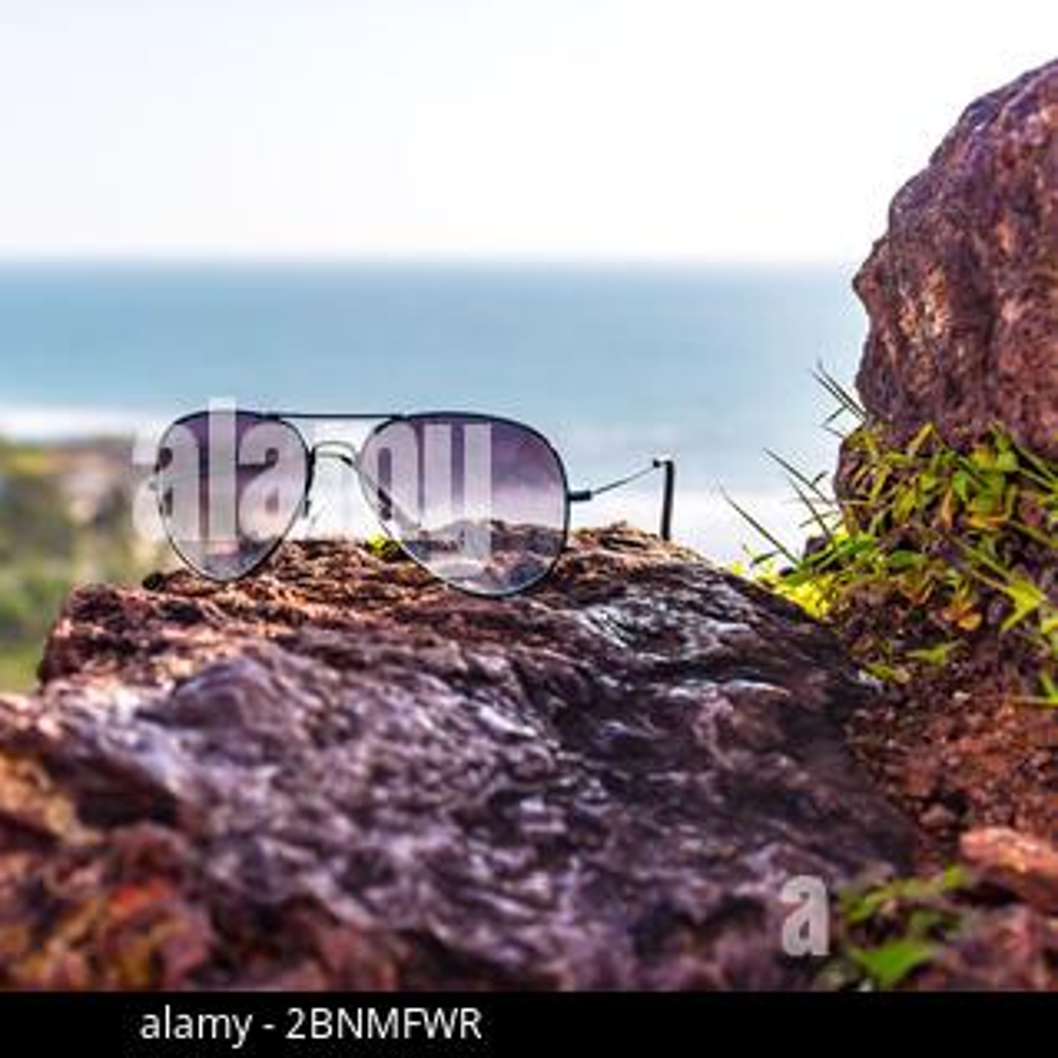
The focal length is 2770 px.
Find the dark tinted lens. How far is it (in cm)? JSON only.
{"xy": [469, 499], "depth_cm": 85.0}
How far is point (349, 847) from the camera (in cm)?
68.0
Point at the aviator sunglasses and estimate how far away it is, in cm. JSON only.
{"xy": [406, 482], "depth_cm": 85.9}
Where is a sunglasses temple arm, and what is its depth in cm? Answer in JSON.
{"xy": [638, 479], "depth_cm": 89.2}
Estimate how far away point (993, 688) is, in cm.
79.7
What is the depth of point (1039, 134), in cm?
81.5
